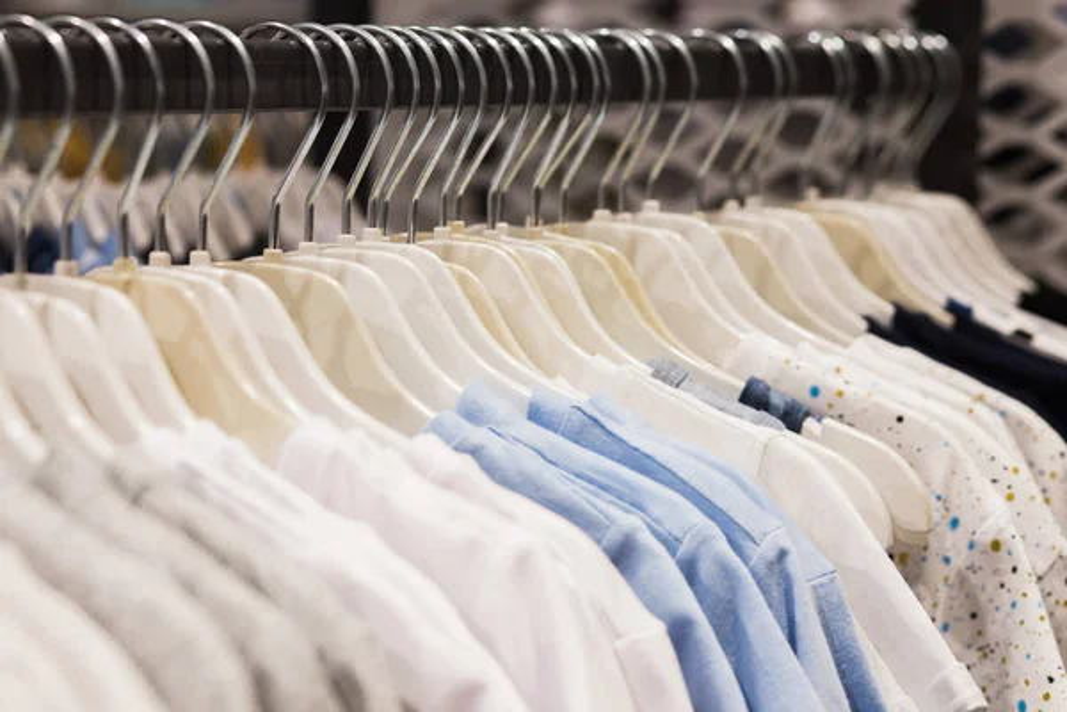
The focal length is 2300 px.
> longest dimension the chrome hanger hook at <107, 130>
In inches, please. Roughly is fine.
3 in
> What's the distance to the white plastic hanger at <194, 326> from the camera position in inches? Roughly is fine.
33 in
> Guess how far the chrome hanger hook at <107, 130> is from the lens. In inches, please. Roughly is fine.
33 in
